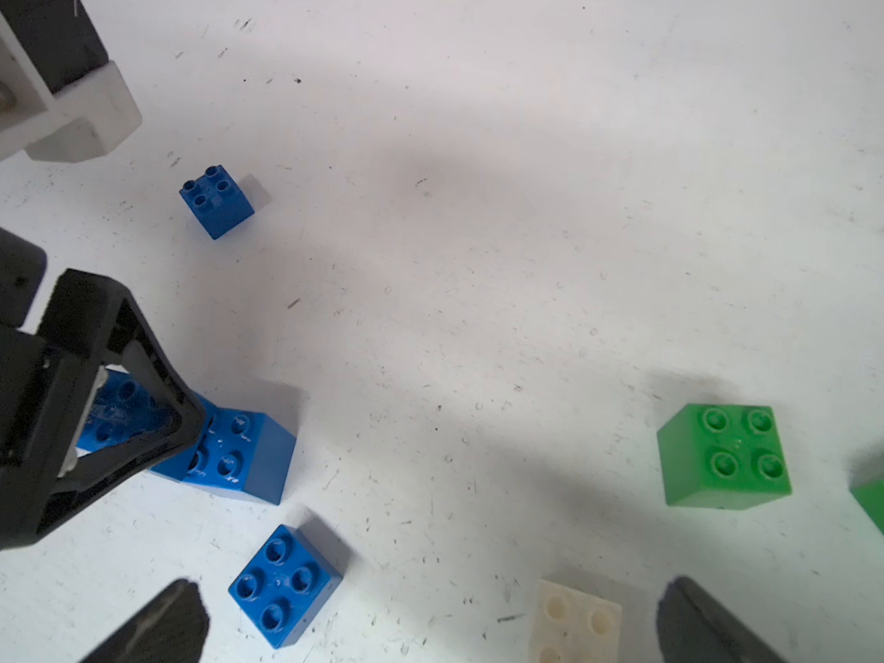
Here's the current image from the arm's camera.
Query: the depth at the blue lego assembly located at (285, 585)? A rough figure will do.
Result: Around 19 cm
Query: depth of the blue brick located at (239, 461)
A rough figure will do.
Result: Around 20 cm
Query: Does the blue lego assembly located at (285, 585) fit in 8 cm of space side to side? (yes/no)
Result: Yes
